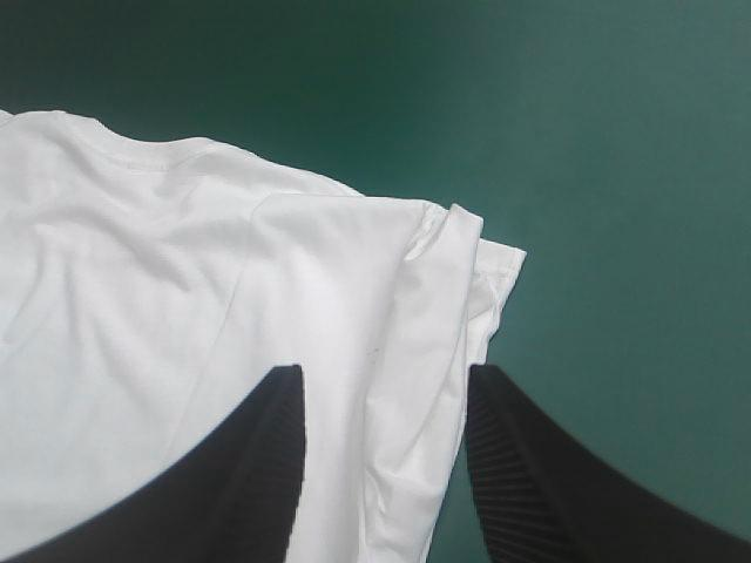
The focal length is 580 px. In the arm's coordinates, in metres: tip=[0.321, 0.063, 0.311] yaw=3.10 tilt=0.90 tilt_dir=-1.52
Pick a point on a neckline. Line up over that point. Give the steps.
Neckline: pixel (154, 151)
Spot straight below the gripper: (418, 522)
Gap right in the image ≈ -0.210 m
Gap up in the image ≈ 0.278 m
Image right, in the arm's axes = (cos(yaw), sin(yaw)) = (cos(3.10), sin(3.10)) = (-0.999, 0.042)
Image up, in the arm's axes = (-sin(yaw), cos(yaw)) = (-0.042, -0.999)
Move = gap right * image right + gap up * image up = -0.210 * (-0.999, 0.042) + 0.278 * (-0.042, -0.999) = (0.198, -0.287) m
Goal = tip + move = (0.321, 0.063) + (0.198, -0.287) = (0.519, -0.224) m
Length of the move = sqrt(0.198^2 + (-0.287)^2) = 0.349 m
Already lined up (within 0.02 m)? 0.349 >= 0.02, so no
